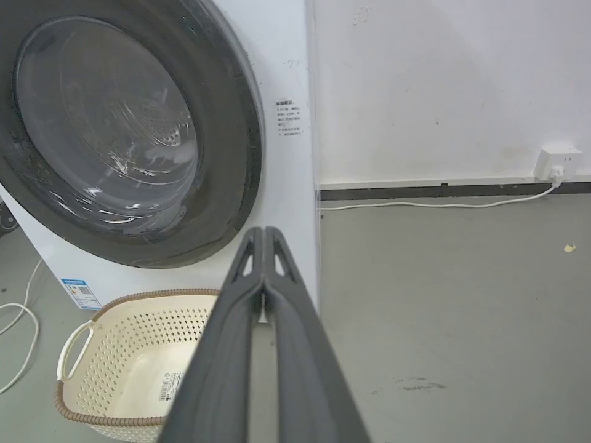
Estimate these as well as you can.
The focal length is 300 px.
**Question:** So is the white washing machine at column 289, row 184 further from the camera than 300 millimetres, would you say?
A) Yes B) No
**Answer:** A

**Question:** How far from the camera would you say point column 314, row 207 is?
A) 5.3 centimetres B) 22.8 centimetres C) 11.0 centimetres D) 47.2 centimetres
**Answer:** D

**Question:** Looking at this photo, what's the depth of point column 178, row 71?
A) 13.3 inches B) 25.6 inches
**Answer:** A

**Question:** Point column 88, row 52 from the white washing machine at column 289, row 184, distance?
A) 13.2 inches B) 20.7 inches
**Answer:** A

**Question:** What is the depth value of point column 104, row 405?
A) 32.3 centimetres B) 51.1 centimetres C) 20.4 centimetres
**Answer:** B

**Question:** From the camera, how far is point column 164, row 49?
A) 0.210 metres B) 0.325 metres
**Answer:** B

